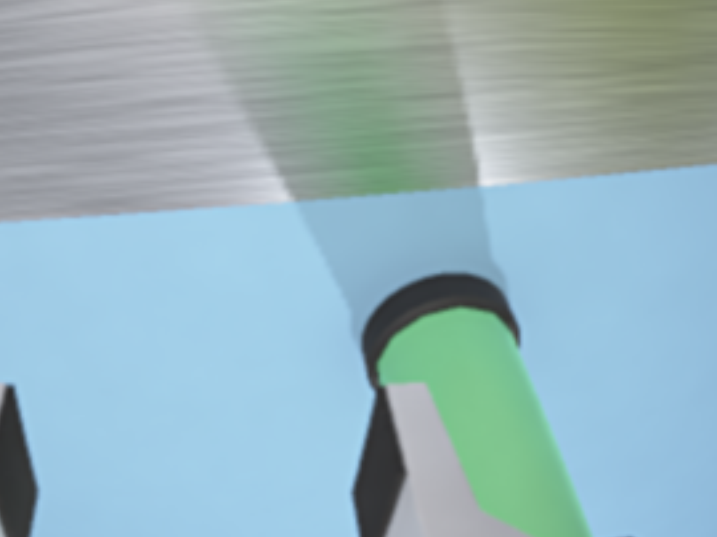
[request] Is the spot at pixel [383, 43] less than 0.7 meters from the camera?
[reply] yes
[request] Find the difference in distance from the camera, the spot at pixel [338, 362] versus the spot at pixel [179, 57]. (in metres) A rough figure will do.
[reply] 0.14
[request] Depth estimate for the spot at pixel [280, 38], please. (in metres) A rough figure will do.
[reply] 0.31
